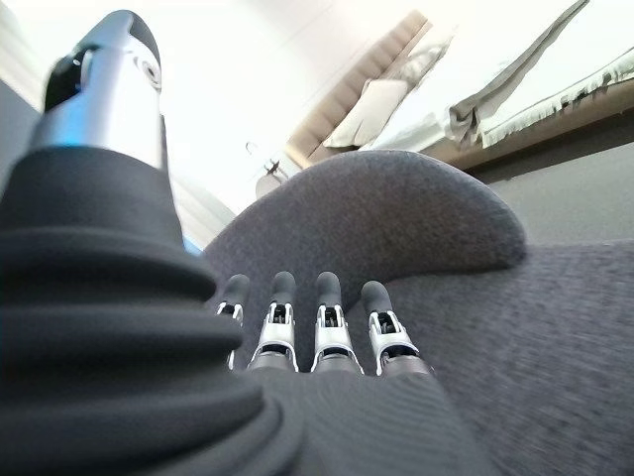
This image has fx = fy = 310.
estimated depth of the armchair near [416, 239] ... 0.66 metres
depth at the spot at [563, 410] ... 0.34 metres
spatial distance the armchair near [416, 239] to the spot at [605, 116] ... 0.90 metres
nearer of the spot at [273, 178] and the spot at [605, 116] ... the spot at [605, 116]
